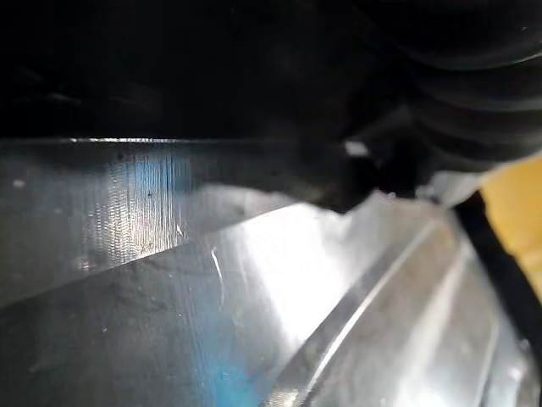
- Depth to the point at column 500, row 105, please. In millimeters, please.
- about 81mm
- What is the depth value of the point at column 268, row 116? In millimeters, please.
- about 105mm
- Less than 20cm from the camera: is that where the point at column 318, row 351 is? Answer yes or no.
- yes
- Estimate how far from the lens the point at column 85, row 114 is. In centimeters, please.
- about 7.1cm
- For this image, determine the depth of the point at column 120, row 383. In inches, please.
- about 2.4in
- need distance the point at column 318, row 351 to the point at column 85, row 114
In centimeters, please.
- about 10.9cm
